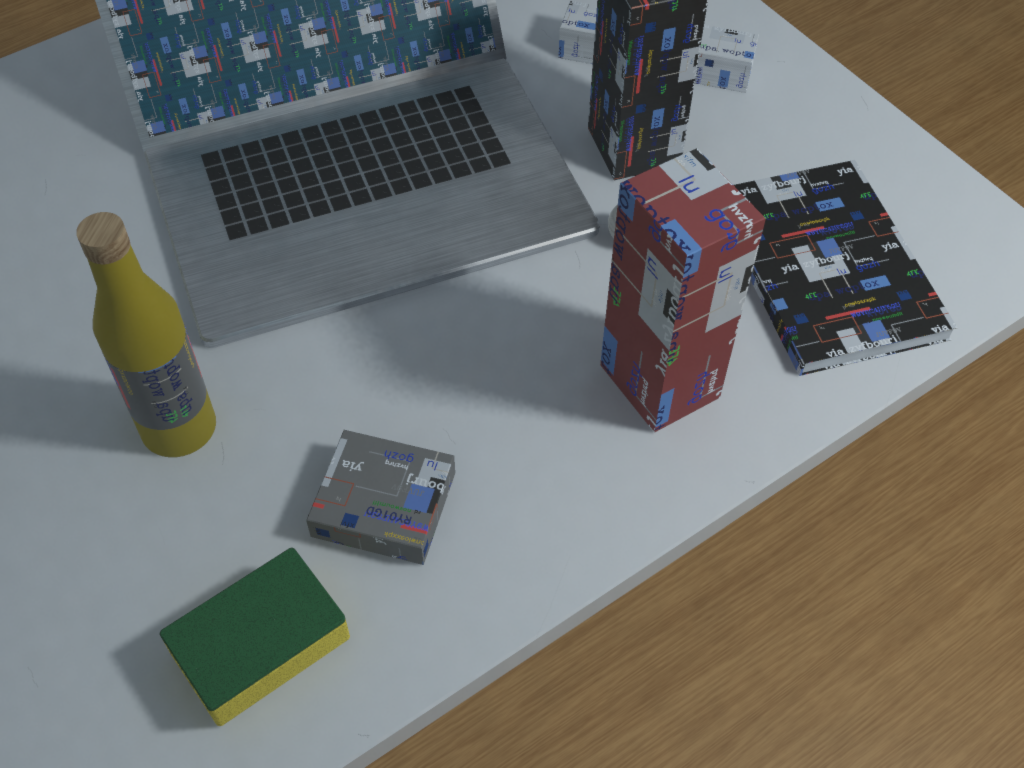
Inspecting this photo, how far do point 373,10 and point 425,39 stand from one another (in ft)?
0.186

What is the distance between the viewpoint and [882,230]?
42.53 inches

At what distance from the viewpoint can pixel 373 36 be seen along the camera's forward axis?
116.8 cm

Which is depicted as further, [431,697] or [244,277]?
[244,277]

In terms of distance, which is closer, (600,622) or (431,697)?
(431,697)

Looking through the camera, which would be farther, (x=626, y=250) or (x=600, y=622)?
(x=600, y=622)

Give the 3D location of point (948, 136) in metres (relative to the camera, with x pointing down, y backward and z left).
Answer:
(-0.407, -2.033, -0.718)

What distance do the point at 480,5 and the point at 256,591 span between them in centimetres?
62.4

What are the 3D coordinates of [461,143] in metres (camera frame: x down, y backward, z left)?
(-0.223, -1.146, 0.047)

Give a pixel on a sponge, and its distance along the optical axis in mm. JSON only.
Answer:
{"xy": [255, 635], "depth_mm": 842}

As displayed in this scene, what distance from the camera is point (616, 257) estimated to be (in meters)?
0.899

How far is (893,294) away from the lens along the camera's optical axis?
3.409ft

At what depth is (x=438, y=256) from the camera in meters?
1.068

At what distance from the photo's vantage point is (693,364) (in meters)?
0.927

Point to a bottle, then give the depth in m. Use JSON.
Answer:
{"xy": [145, 344], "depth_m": 0.850}

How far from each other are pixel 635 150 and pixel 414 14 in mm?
255

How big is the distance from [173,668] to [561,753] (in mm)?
689

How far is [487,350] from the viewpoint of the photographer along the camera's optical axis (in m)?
1.025

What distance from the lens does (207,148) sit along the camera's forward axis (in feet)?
3.746
